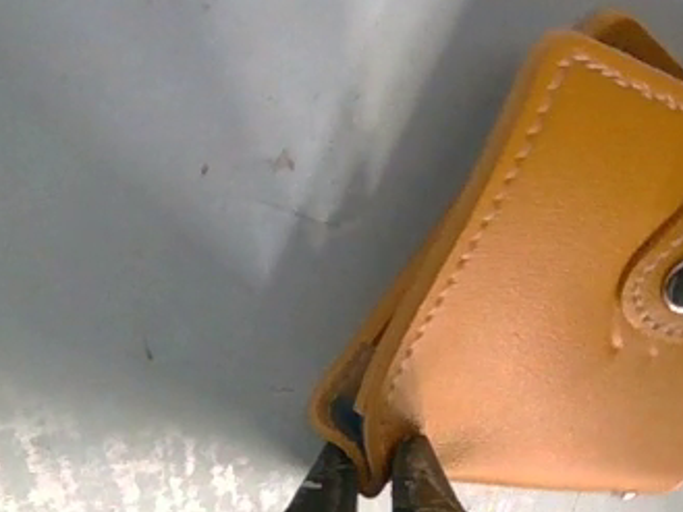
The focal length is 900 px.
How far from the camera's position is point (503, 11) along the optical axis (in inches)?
4.39

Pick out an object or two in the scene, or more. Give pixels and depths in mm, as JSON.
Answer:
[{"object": "wallet", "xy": [578, 291], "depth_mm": 132}]

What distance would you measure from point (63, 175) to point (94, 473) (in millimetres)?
47

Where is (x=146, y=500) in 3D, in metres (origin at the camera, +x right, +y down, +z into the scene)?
(-0.029, 0.036, 0.130)

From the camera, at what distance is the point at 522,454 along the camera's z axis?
15.1 centimetres

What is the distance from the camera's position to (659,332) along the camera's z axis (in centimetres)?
14.3

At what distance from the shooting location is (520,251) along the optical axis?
0.404 feet

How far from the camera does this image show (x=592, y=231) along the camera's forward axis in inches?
4.95

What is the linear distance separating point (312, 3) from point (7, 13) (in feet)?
0.102

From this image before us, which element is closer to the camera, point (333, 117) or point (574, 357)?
point (333, 117)

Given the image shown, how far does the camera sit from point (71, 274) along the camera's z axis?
0.102 metres

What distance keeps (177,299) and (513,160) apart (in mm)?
46

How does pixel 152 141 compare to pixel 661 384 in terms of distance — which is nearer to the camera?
pixel 152 141

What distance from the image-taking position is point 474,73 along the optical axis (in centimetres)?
11.5

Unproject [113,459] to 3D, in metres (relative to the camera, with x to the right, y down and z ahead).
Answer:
(-0.031, 0.028, 0.122)

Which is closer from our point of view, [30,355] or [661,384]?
[30,355]

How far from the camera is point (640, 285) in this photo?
134 millimetres
